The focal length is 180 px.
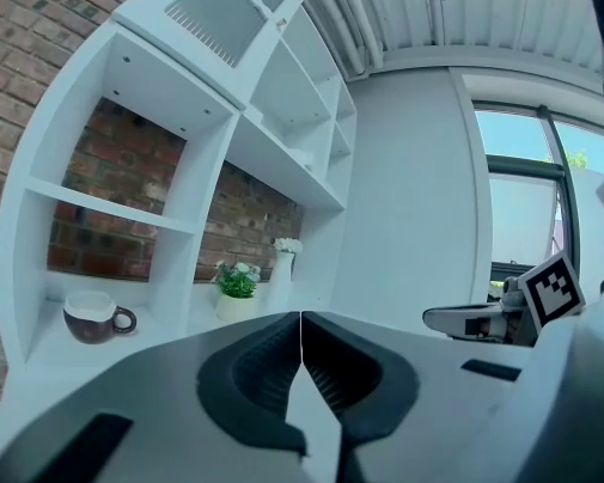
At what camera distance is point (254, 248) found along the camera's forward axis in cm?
82.8

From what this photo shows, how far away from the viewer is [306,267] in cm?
95.5

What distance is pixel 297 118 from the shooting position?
0.692 meters

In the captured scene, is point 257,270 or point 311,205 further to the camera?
point 311,205

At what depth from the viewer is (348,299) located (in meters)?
1.047

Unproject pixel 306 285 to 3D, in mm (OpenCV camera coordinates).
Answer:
(25, 230, 938)

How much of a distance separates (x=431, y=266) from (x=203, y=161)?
1112mm

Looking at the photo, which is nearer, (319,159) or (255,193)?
(319,159)

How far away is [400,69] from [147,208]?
6.698ft

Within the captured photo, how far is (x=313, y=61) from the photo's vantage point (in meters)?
0.607

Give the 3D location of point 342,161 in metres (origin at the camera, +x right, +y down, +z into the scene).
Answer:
(0.221, -0.427, 0.903)

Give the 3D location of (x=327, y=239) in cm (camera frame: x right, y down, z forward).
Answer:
(12.8, -0.8, 91.5)

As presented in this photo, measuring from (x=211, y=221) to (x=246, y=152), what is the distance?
0.293m

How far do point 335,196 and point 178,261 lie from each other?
0.635 metres

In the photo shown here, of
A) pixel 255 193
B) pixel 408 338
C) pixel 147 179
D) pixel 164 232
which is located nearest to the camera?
pixel 408 338

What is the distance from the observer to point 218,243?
655 millimetres

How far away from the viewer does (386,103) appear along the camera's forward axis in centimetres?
110.2

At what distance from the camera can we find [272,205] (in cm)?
88.9

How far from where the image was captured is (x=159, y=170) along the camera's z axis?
0.426m

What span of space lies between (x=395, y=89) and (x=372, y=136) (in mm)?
550

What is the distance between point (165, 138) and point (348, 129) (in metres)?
0.909

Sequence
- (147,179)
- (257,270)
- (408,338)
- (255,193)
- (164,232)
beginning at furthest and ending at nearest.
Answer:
(255,193)
(257,270)
(147,179)
(164,232)
(408,338)
